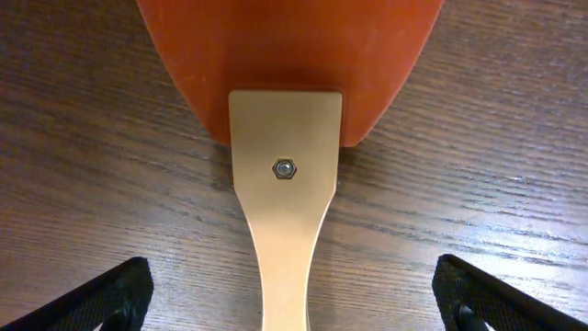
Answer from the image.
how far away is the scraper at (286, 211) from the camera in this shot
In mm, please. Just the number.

101

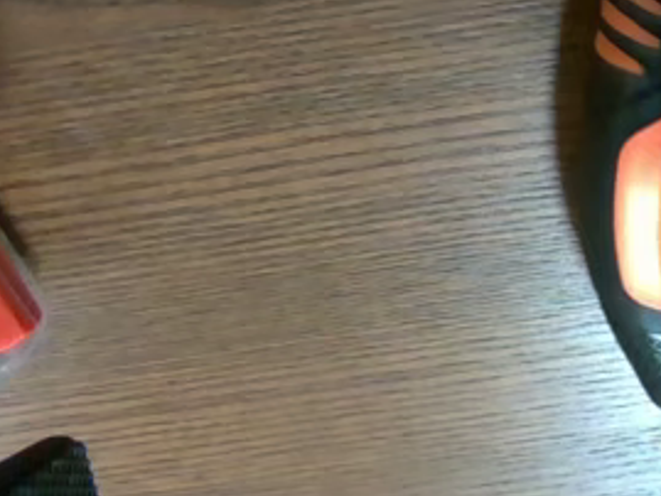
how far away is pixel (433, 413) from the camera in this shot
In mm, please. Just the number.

164

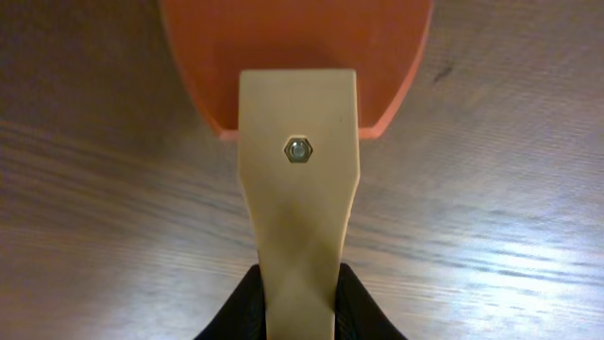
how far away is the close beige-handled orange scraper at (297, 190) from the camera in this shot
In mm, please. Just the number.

83

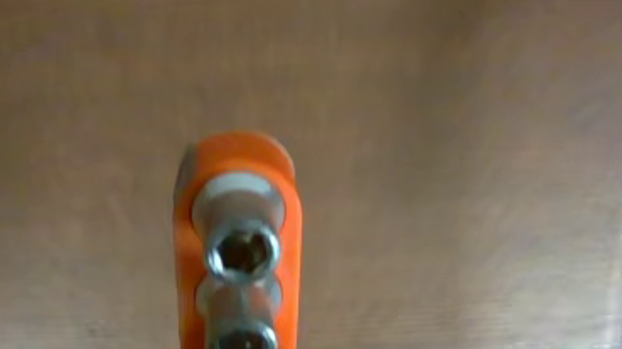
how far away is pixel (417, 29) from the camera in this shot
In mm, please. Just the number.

198

